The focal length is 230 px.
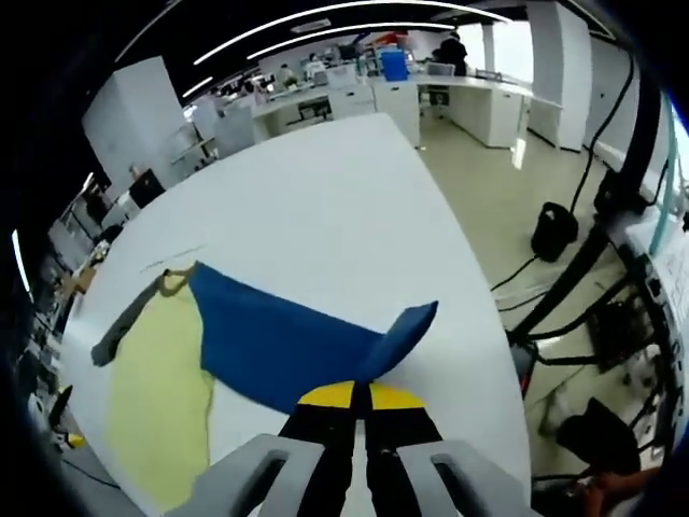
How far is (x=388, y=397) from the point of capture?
0.299 feet

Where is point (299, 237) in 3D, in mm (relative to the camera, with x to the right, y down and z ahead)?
(-87, -62, 341)

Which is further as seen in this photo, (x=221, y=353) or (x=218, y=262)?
(x=218, y=262)

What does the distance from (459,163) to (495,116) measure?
2.663 ft

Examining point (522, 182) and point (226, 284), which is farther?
point (522, 182)

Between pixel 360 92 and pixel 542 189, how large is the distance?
6.074ft

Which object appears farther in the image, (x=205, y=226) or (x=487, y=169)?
(x=487, y=169)

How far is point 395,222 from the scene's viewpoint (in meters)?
0.32

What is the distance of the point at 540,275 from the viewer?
1023 millimetres

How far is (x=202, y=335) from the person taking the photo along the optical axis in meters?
0.26

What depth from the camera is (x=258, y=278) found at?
30.7 cm

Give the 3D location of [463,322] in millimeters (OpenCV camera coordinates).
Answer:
(111, 47, 216)

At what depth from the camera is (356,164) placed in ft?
1.49

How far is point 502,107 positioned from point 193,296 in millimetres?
2836

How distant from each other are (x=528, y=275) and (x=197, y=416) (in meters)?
1.47

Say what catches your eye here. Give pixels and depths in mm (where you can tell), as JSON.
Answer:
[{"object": "grey sleeve", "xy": [129, 313]}, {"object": "blue sleeve", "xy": [292, 345], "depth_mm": 231}, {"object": "black bag", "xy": [554, 232]}]

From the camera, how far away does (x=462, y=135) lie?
7.345 ft

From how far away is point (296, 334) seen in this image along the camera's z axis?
238 mm
